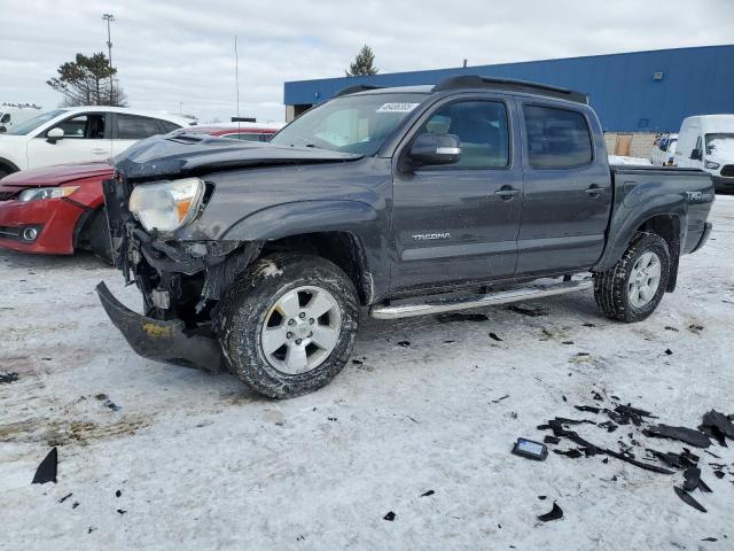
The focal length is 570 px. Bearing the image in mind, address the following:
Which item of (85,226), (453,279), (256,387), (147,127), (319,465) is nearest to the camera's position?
(319,465)

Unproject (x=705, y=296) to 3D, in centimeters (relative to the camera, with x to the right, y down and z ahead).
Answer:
(358, 22, 605)

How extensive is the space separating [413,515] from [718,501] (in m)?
1.37

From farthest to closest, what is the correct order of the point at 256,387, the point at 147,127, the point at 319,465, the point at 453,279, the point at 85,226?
the point at 147,127 → the point at 85,226 → the point at 453,279 → the point at 256,387 → the point at 319,465

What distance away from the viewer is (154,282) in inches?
134

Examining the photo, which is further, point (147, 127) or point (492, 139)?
point (147, 127)

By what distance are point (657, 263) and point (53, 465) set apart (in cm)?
483

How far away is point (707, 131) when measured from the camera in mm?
16562

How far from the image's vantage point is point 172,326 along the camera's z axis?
2996 mm

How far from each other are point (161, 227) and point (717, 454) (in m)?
3.04

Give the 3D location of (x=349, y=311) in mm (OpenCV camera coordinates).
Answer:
(-104, 210, 3340)

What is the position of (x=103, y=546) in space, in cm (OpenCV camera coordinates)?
(-95, 98, 207)

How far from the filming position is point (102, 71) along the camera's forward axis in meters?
44.1

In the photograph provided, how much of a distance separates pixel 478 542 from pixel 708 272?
6363 mm

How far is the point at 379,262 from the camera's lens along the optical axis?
11.2ft

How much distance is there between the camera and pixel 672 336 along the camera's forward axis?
15.5 feet

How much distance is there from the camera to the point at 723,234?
32.6ft

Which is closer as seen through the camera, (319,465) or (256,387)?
(319,465)

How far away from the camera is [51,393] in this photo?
126 inches

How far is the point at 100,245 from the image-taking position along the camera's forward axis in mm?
5898

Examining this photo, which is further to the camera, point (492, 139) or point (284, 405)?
point (492, 139)

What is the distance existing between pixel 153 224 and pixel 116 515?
1.39m

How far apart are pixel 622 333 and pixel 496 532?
10.0ft
